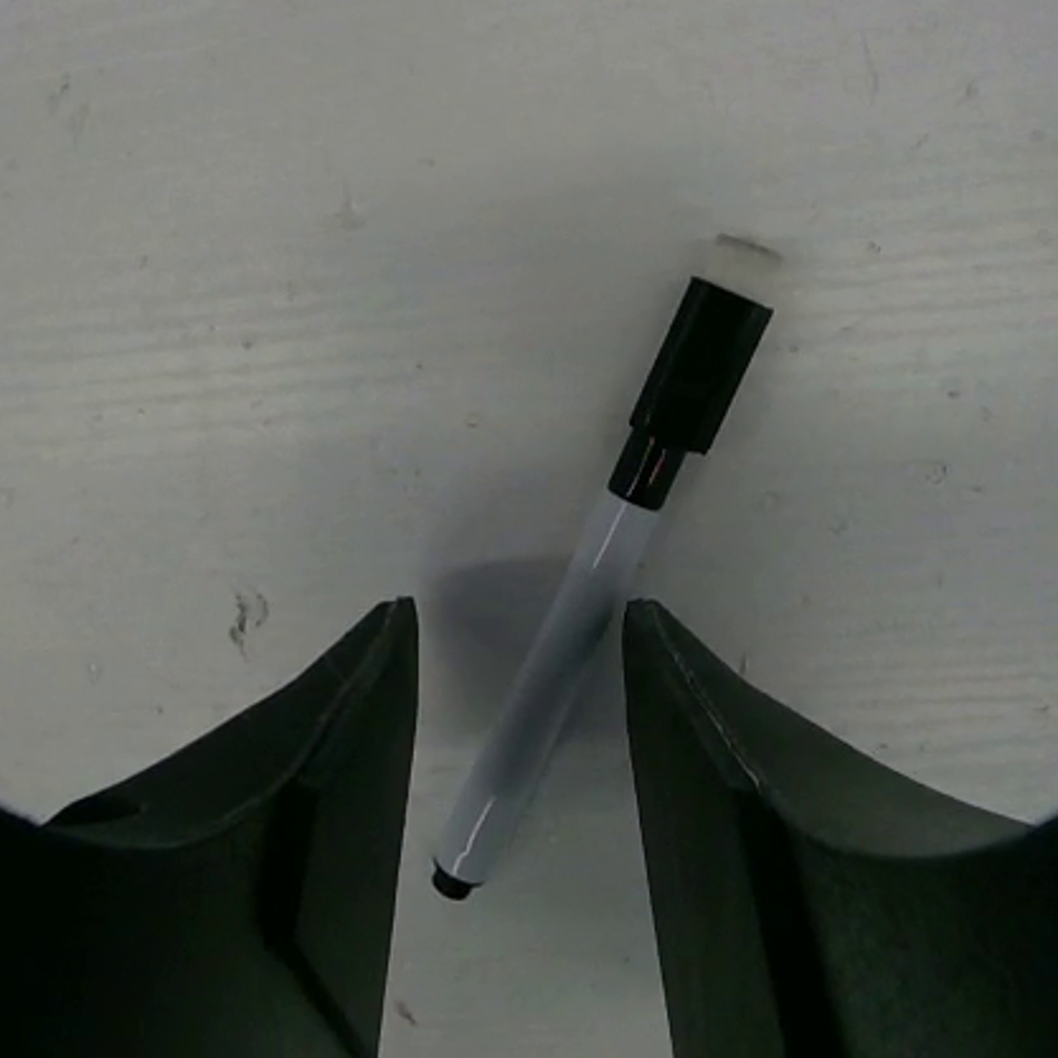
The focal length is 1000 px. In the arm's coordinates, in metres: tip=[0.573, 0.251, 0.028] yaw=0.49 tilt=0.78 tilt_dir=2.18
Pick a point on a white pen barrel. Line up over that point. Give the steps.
White pen barrel: pixel (503, 777)
Going straight down, the gripper lands at: (524, 573)
Error right in the image: about -0.003 m
Error up in the image: about -0.031 m
Image right, in the arm's axes = (cos(yaw), sin(yaw)) = (cos(0.49), sin(0.49)) = (0.882, 0.471)
Image up, in the arm's axes = (-sin(yaw), cos(yaw)) = (-0.471, 0.882)
Move = error right * image right + error up * image up = -0.003 * (0.882, 0.471) + (-0.031) * (-0.471, 0.882) = (0.012, -0.029) m
Target = tip + move = (0.573, 0.251) + (0.012, -0.029) = (0.585, 0.222) m
Length of the move = sqrt(0.012^2 + (-0.029)^2) = 0.031 m
Lined up before the move (within 0.02 m)? 0.031 >= 0.02, so no
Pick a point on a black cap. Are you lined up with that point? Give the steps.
Black cap: pixel (714, 336)
Going straight down, the gripper lands at: (524, 573)
Error right in the image: about 0.028 m
Error up in the image: about 0.037 m
Image right, in the arm's axes = (cos(yaw), sin(yaw)) = (cos(0.49), sin(0.49)) = (0.882, 0.471)
Image up, in the arm's axes = (-sin(yaw), cos(yaw)) = (-0.471, 0.882)
Move = error right * image right + error up * image up = 0.028 * (0.882, 0.471) + 0.037 * (-0.471, 0.882) = (0.007, 0.046) m
Target = tip + move = (0.573, 0.251) + (0.007, 0.046) = (0.580, 0.297) m
Length of the move = sqrt(0.007^2 + 0.046^2) = 0.047 m
Lined up (within 0.02 m)? 0.047 >= 0.02, so no
